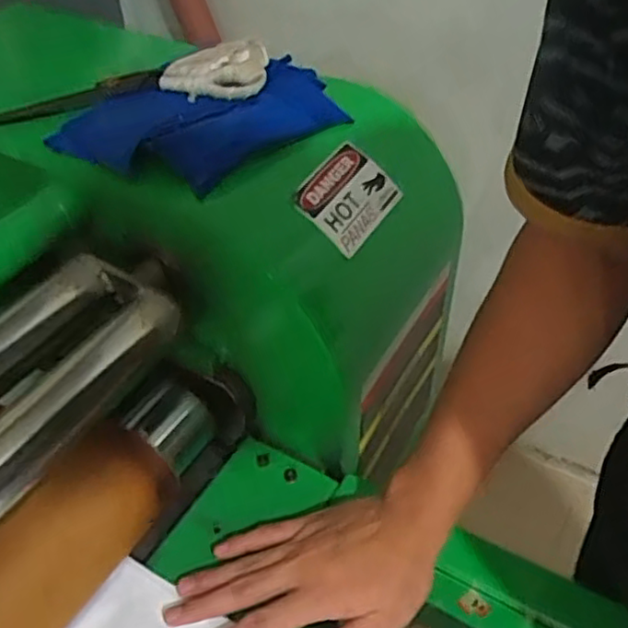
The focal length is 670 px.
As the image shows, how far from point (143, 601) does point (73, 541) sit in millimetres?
72

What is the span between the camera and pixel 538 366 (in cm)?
46.9

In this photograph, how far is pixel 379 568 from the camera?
48.5 centimetres

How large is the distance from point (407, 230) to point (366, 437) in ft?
0.687

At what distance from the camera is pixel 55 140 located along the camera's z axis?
1.863ft

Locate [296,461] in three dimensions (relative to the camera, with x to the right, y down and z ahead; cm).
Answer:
(-1.7, 13.8, 62.8)

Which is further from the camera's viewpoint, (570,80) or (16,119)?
(16,119)

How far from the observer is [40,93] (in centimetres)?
86.5

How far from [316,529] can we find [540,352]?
218 mm

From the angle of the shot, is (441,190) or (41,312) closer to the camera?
(41,312)

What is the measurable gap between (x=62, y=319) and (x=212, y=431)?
169 mm

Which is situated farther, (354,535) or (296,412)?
(296,412)

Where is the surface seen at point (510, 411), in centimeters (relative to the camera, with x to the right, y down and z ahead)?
(14.0, 6.9, 48.0)

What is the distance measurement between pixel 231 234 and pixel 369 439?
24.5 centimetres

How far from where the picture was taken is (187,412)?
58.5cm

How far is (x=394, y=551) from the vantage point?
487 mm

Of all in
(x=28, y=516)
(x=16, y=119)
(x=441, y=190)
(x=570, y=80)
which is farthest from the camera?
(x=441, y=190)

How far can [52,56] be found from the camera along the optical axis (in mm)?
811

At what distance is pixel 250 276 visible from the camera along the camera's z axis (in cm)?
59.9

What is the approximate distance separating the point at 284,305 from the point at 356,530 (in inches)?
8.54

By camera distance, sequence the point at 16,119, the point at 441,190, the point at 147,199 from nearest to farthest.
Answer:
the point at 147,199, the point at 16,119, the point at 441,190

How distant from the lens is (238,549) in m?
0.535

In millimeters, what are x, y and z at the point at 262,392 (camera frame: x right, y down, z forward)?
(-48, 74, 635)
